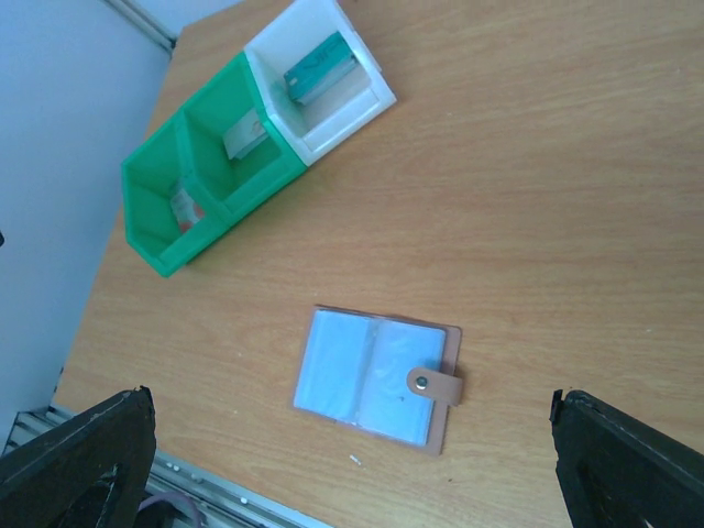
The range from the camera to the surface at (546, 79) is 391 mm.
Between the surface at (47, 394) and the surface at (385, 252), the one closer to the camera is the surface at (385, 252).
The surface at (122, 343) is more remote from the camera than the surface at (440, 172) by 183 mm.
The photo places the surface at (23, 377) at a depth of 686 mm.
